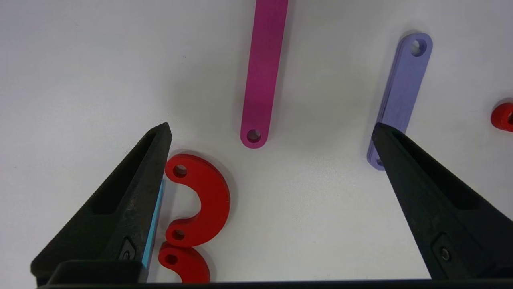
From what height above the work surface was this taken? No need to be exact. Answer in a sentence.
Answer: The camera is at 17 cm.
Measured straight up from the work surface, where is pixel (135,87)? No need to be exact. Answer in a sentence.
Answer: It's 0 cm up.
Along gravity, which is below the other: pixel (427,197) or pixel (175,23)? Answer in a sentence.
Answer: Pixel (175,23) is lower.
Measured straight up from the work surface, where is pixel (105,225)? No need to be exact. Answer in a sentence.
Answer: It's 11 cm up.
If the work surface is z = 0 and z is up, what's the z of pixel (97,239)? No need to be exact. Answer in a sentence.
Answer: It's 11 cm up.
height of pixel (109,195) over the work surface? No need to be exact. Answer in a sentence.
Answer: It's 10 cm up.
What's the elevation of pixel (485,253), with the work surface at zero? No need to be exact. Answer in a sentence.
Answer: Its height is 12 cm.
